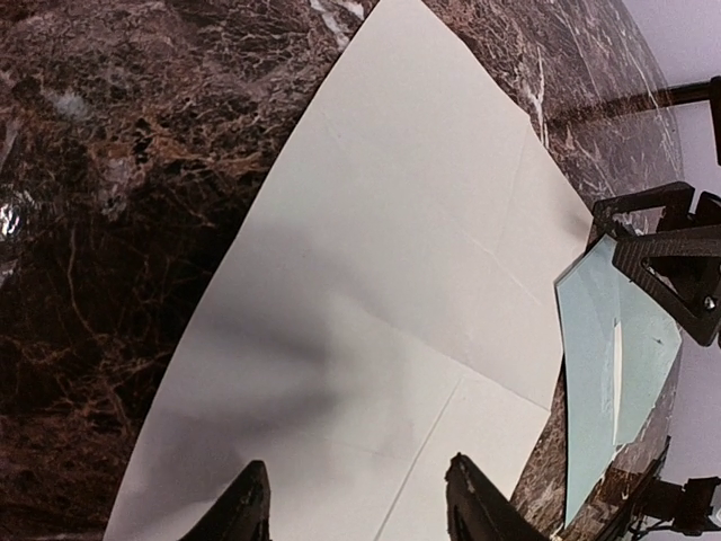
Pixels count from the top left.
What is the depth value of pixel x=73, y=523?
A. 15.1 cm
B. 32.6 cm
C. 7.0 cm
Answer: C.
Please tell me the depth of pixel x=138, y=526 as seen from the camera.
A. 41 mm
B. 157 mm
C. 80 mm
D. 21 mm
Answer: C.
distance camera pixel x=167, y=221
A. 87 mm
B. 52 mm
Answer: A.
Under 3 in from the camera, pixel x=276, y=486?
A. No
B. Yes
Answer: A.
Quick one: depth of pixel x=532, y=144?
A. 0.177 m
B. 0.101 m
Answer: A.
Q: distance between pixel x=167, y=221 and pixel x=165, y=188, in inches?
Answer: 0.3 in
